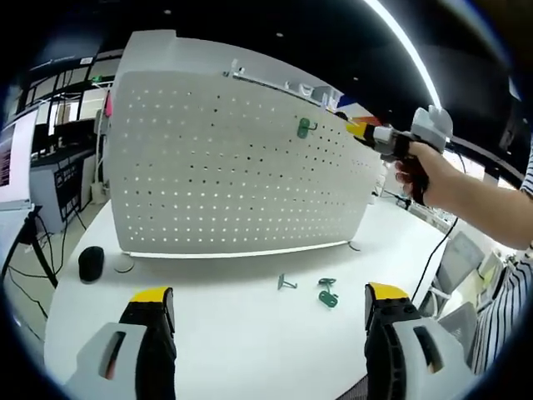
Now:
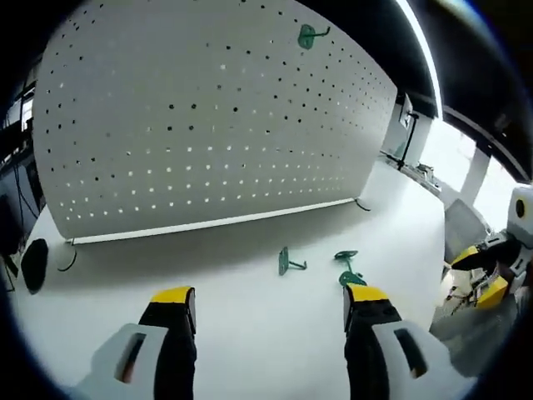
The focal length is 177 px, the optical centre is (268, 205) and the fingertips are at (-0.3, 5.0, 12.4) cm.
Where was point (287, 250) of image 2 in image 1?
[284, 275]
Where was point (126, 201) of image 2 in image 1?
[169, 234]
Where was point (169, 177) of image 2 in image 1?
[200, 223]
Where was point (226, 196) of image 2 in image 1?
[237, 238]
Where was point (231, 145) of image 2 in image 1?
[241, 207]
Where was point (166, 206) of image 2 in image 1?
[197, 241]
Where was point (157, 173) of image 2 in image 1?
[193, 220]
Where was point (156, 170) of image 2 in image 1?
[193, 218]
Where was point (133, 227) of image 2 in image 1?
[173, 251]
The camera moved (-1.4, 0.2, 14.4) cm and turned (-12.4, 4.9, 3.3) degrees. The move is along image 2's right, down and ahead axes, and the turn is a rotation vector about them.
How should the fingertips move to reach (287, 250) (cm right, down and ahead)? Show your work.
In image 1: (284, 275)
Lens distortion: too large to triangulate
Depth ≈ 24.2 cm
Right of the camera ≈ 2.7 cm
Down from the camera ≈ 6.3 cm
Offset = (right, down, depth) - fingertips = (2.7, 6.3, 24.2) - (-0.3, 5.0, 12.4) = (3.0, 1.3, 11.8) cm
Is that point where the fingertips would close? no
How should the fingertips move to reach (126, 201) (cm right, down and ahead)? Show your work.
In image 1: (169, 234)
Lens distortion: too large to triangulate
Depth ≈ 17.6 cm
Right of the camera ≈ -18.6 cm
Down from the camera ≈ -0.5 cm
Offset = (right, down, depth) - fingertips = (-18.6, -0.5, 17.6) - (-0.3, 5.0, 12.4) = (-18.3, -5.5, 5.2) cm
Is that point where the fingertips would close? no
